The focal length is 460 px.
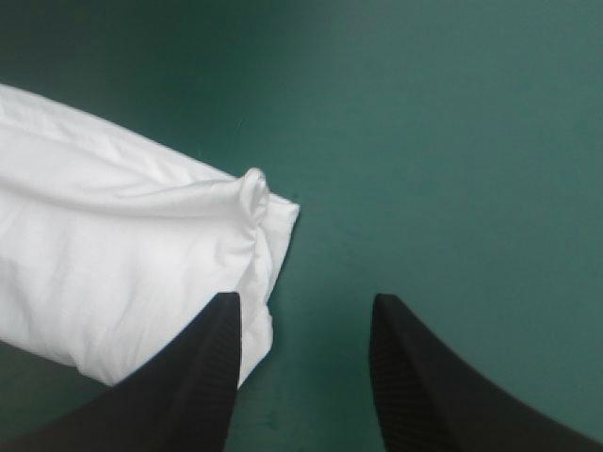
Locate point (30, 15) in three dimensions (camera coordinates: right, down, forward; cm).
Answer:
(-20.9, -14.6, 36.4)

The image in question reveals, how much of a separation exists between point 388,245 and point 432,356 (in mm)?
217

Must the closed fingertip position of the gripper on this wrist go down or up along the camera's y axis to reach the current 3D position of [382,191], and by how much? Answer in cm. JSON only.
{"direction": "up", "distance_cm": 4.1}

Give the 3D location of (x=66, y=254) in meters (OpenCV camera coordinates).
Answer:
(-0.157, 0.034, 0.316)

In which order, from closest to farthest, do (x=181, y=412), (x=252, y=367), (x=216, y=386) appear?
(x=181, y=412), (x=216, y=386), (x=252, y=367)

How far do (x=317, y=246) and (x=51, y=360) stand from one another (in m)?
0.187

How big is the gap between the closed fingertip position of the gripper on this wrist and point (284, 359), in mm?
182

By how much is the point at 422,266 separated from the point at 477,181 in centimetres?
6.7

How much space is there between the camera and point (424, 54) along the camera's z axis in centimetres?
32.8

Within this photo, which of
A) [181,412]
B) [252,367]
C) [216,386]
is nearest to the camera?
[181,412]

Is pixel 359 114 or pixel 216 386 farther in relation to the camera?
pixel 359 114

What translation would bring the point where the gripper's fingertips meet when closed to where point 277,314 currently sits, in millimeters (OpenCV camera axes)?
(-16, 39, 176)

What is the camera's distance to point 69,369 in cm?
30.0

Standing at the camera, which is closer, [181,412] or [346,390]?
[181,412]

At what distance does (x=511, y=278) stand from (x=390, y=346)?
8.75 inches

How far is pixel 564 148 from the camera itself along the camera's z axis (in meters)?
0.306

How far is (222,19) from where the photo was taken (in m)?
0.348

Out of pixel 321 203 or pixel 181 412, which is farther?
pixel 321 203

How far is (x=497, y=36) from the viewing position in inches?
12.84

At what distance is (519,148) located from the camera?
30.8cm

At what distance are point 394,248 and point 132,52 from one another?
0.782 feet

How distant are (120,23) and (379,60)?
7.76 inches

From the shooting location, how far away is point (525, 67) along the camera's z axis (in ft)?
1.049

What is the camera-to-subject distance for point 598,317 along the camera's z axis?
0.281 metres

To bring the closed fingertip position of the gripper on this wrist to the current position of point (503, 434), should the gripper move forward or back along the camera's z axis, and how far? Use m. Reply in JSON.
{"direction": "back", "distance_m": 0.059}

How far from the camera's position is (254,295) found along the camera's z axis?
288mm

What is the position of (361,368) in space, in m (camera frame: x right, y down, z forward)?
(0.037, 0.101, 0.287)
